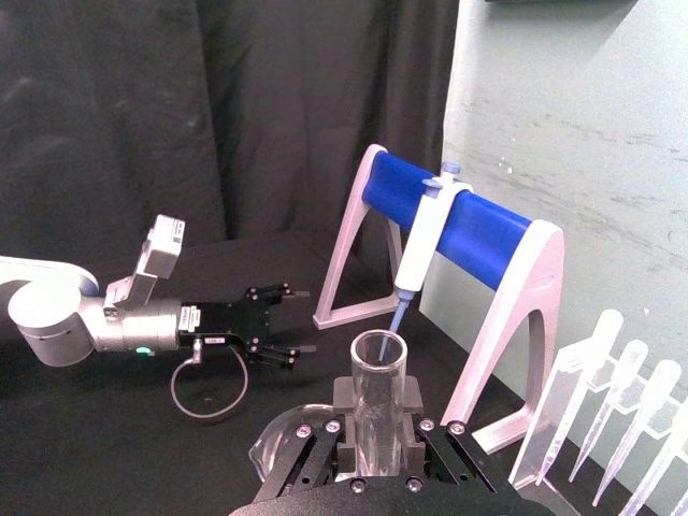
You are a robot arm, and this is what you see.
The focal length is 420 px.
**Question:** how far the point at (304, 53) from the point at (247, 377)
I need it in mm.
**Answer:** Just about 590 mm.

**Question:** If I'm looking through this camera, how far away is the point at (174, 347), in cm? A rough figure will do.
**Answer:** That's 45 cm.

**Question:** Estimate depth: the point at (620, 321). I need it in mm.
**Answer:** About 314 mm from the camera.

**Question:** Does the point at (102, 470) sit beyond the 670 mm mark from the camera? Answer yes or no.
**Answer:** no

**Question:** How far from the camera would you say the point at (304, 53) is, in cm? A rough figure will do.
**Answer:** It's about 78 cm away.

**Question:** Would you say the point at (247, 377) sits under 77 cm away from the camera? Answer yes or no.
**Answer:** yes

